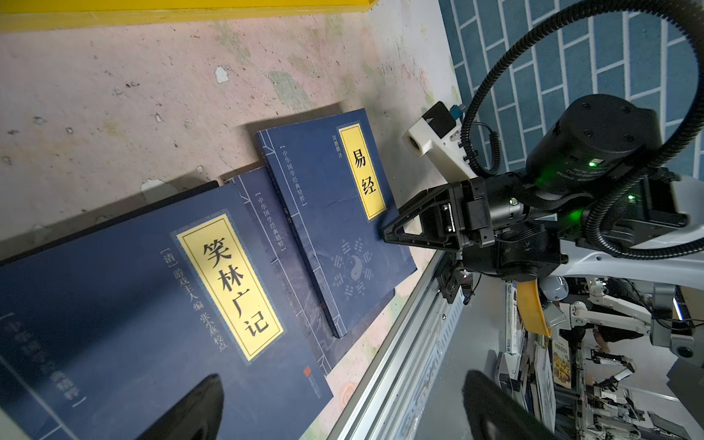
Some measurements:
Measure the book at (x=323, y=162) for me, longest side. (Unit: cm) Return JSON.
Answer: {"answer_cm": 18.0}
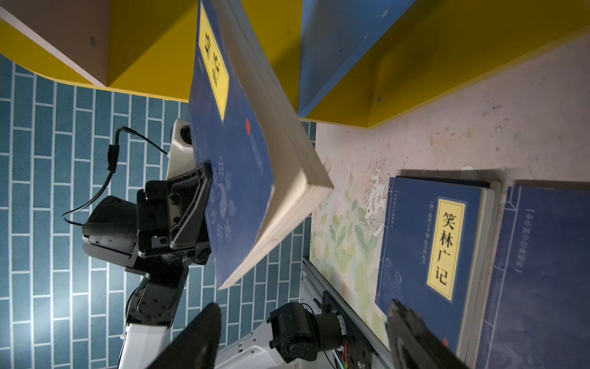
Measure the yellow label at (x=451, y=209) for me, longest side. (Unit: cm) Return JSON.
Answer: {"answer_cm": 9.1}
